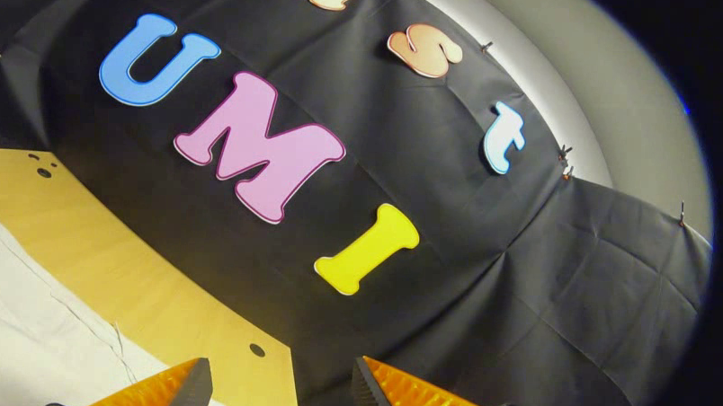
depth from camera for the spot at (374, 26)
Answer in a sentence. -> In camera coordinates, the spot at (374, 26) has a depth of 71.3 centimetres.
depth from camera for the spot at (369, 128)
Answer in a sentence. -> In camera coordinates, the spot at (369, 128) has a depth of 74.3 centimetres.
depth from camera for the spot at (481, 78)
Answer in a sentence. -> In camera coordinates, the spot at (481, 78) has a depth of 86.0 centimetres.
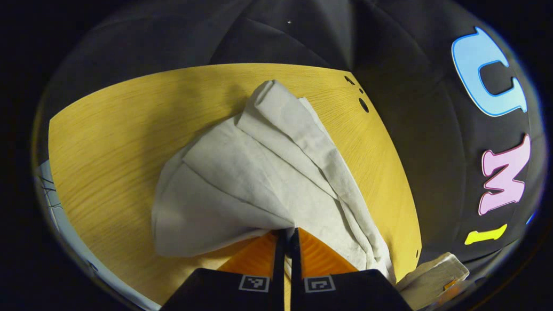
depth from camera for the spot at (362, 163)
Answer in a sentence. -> In camera coordinates, the spot at (362, 163) has a depth of 30.0 centimetres.
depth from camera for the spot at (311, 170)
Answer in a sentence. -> In camera coordinates, the spot at (311, 170) has a depth of 18.6 centimetres.
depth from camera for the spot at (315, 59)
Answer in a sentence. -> In camera coordinates, the spot at (315, 59) has a depth of 53.3 centimetres.
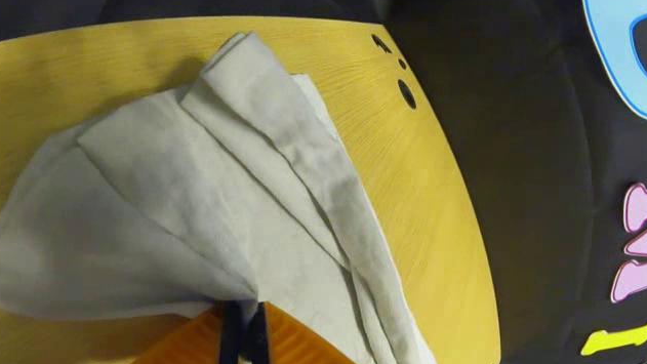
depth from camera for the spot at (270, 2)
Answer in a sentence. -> In camera coordinates, the spot at (270, 2) has a depth of 52.1 centimetres.
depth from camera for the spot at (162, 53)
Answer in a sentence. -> In camera coordinates, the spot at (162, 53) has a depth of 14.6 centimetres.
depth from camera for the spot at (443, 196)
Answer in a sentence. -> In camera coordinates, the spot at (443, 196) has a depth of 49.5 centimetres.
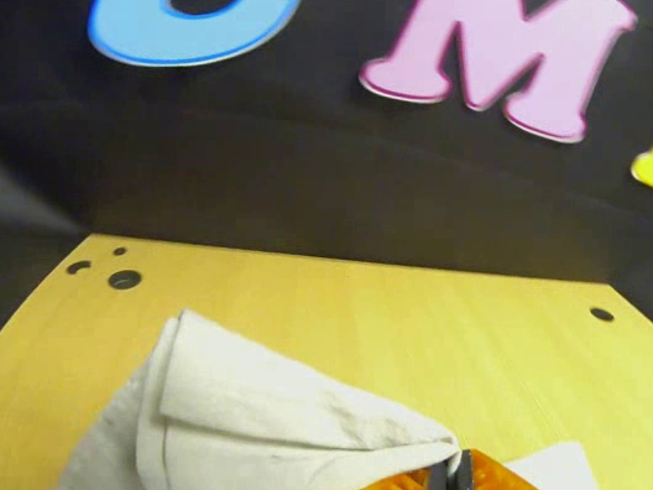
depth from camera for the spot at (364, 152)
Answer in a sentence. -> In camera coordinates, the spot at (364, 152) has a depth of 53.5 centimetres.
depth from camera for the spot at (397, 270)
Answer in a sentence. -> In camera coordinates, the spot at (397, 270) has a depth of 69.2 centimetres.
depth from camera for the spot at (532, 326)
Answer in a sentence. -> In camera coordinates, the spot at (532, 326) has a depth of 56.9 centimetres.
